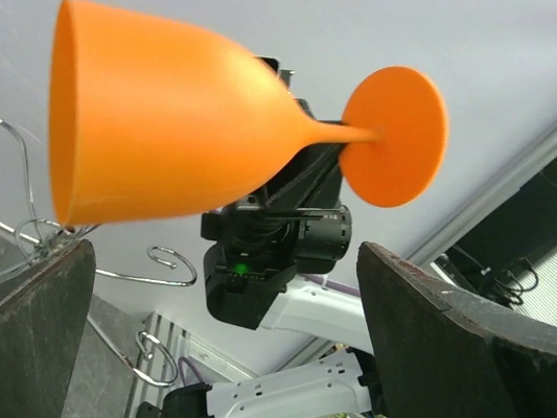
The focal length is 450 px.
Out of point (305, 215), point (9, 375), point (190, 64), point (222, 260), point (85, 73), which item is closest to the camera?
point (9, 375)

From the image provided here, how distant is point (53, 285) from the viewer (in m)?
0.108

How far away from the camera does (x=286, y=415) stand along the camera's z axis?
55.6 cm

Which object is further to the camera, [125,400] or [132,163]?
[125,400]

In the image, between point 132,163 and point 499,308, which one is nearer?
point 499,308

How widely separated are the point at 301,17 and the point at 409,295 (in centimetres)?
63.0

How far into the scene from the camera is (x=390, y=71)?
0.241 meters

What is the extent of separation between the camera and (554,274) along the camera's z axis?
14.746 ft

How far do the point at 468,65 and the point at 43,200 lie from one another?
0.725 m

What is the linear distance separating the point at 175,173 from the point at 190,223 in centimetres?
64.9

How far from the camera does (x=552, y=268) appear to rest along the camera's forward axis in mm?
4535

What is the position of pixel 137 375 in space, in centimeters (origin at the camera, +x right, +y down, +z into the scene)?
(-22.8, 26.9, 71.5)

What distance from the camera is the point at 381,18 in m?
0.672

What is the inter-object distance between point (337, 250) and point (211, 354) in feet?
1.856

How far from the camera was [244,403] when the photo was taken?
1.815ft

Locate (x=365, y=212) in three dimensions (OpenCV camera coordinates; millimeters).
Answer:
(149, 6, 809)

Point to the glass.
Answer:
[169, 131]

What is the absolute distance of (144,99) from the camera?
0.145m
